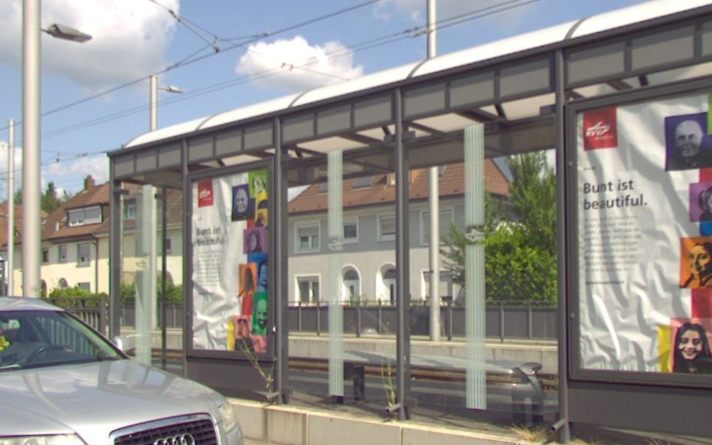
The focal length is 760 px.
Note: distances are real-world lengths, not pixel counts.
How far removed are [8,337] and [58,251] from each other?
5483cm

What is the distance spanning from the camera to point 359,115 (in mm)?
6461

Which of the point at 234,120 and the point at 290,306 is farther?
the point at 234,120

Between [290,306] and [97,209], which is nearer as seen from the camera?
[290,306]

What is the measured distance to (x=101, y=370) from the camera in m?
4.93

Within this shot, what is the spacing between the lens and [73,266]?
5593cm

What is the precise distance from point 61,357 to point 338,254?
7.97ft

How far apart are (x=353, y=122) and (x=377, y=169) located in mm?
2041

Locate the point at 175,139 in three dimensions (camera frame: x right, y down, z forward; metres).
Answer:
(-1.92, -0.85, 8.10)

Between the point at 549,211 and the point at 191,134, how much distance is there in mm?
22900

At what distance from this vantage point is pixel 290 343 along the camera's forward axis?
22.7ft

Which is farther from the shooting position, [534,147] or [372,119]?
[534,147]

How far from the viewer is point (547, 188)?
91.5ft

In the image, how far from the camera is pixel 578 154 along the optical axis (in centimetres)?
533

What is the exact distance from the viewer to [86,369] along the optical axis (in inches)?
191

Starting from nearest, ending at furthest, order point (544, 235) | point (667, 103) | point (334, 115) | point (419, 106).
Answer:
point (667, 103), point (419, 106), point (334, 115), point (544, 235)

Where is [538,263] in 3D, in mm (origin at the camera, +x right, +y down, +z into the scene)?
(6550, 1435, 27764)

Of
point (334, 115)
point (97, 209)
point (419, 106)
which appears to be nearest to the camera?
point (419, 106)

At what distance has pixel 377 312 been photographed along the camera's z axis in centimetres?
1994

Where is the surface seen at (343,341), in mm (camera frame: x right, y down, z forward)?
(-115, 996, 6509)

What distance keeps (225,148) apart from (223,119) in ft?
1.51

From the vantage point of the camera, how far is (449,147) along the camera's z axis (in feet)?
26.3

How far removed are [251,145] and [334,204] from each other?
1.25 m
